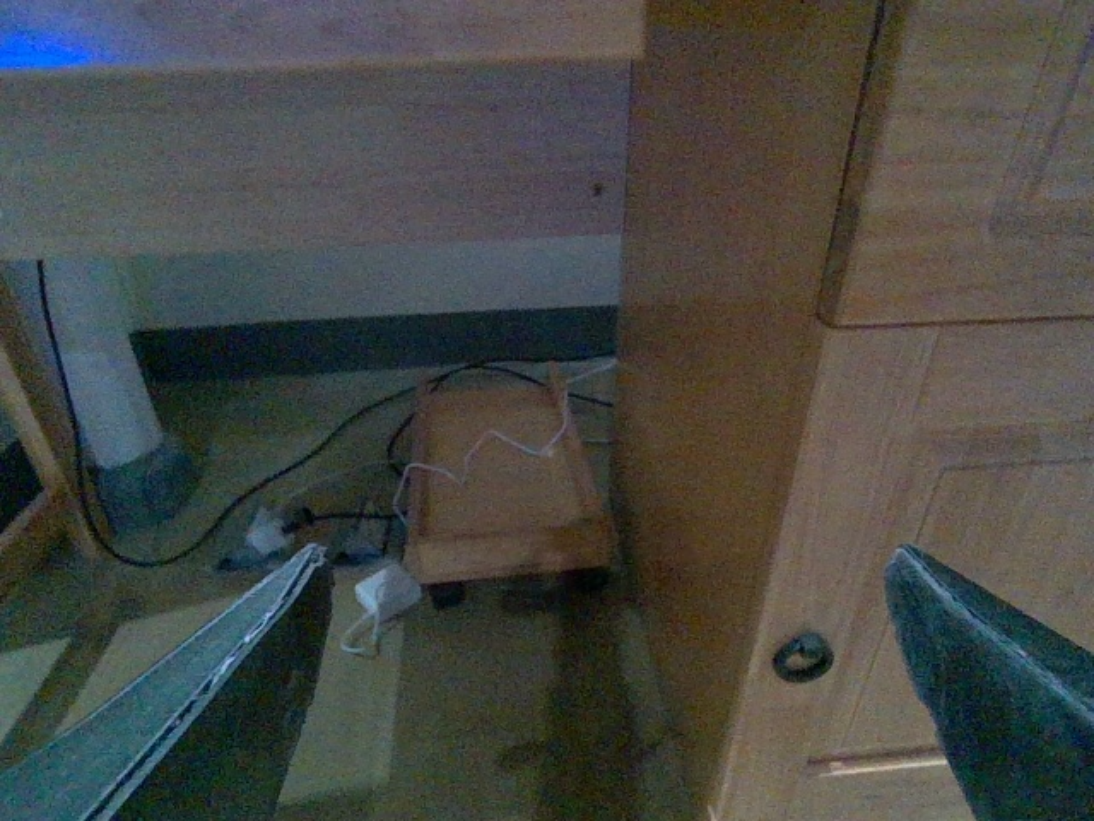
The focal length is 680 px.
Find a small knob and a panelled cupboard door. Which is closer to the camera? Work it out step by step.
Small knob: pixel (802, 654), depth ≈ 46.9 cm
Panelled cupboard door: pixel (958, 515), depth ≈ 41.4 cm
Compare the depths: 41.4 < 46.9
Answer: panelled cupboard door
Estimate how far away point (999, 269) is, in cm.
32.6
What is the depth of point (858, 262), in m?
0.317
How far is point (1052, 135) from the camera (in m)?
0.292
